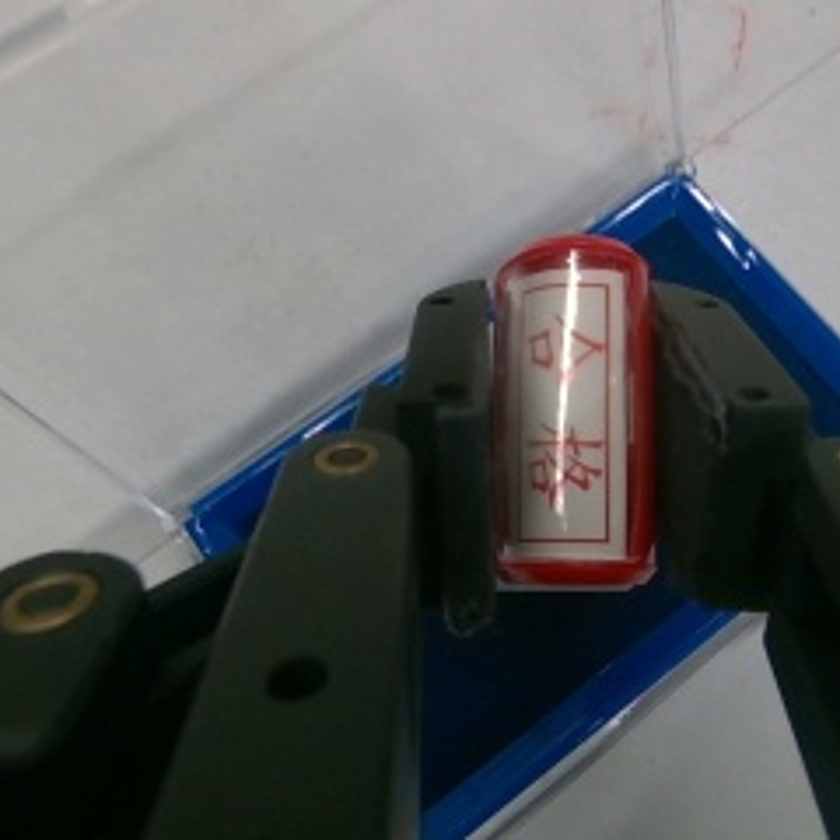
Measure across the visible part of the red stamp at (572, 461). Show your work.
Physical size: about 4.9 cm
Edges: (572, 236), (572, 589)
Apparent size = 589 - 236 = 353 px
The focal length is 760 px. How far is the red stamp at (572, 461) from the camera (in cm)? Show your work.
Depth = focal length * physical size / apparent size = 760 * 4.9 / 353 = 10.5 cm
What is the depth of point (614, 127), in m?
0.19
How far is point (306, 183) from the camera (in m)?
0.19
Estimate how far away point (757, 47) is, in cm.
20.0
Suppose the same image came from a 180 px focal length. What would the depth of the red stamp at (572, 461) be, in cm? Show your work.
Depth = focal length * physical size / apparent size = 180 * 4.9 / 353 = 2.5 cm
